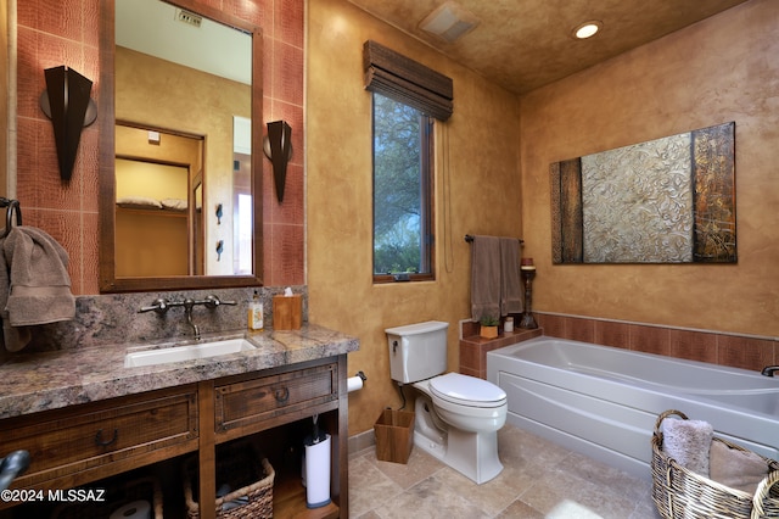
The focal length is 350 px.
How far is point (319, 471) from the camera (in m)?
1.514
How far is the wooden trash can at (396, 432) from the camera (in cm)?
207.4
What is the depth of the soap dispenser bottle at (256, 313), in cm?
167.4
